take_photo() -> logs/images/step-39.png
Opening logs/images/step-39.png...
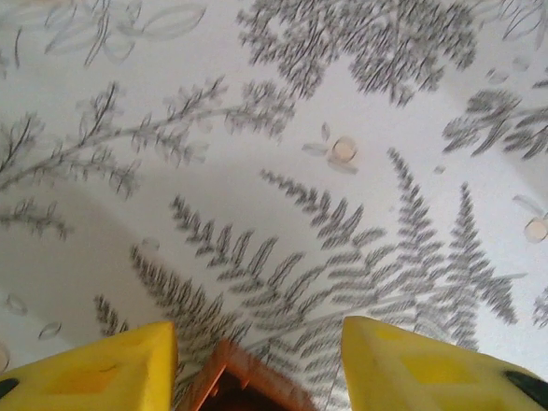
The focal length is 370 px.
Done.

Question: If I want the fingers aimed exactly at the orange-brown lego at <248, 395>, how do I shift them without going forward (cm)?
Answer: left: 0.3 / down: 1.2

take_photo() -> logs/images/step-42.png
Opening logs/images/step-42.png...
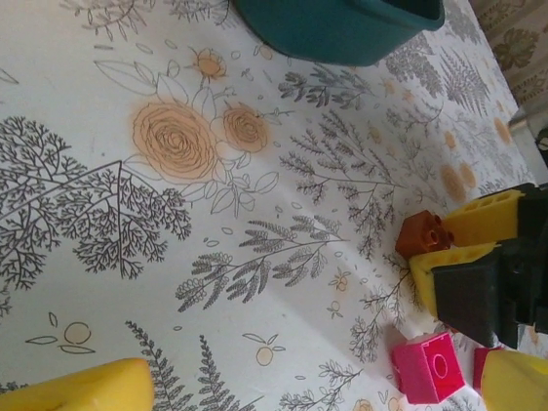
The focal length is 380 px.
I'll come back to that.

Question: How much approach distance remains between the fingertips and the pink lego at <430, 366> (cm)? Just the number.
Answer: 8.4

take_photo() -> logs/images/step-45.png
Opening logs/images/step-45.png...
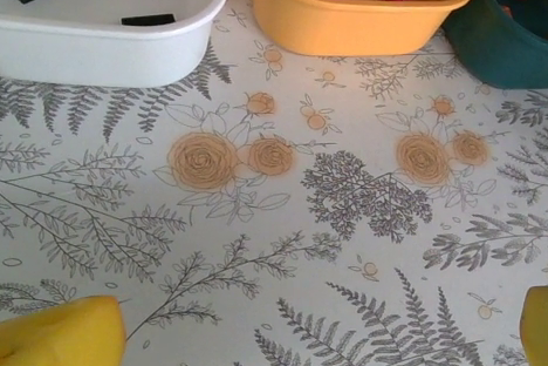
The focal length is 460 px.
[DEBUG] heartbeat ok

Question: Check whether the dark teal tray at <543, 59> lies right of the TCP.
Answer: Yep

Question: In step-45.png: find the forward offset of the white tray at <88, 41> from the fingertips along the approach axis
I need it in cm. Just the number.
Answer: 15.9

